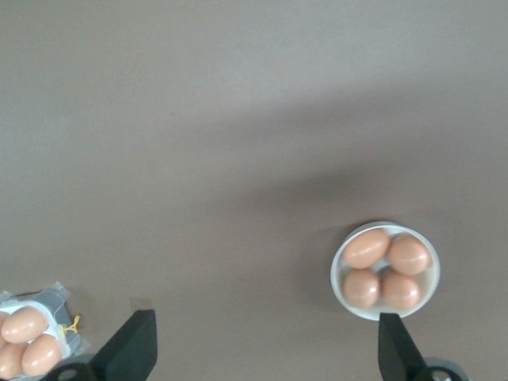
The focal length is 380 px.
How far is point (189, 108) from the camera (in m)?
0.43
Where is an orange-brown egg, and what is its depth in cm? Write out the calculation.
Position in the image: (26, 322)
Endpoints: (12, 313), (34, 338)
Apparent size = √((34 - 12)² + (338 - 313)²) = 33 px
Actual size ≈ 4.1 cm
Distance from the camera = focal length · actual size / apparent size = 380 · 4.1 / 33 = 47.2 cm
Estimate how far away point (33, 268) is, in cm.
49.9
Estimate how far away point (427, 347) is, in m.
0.50
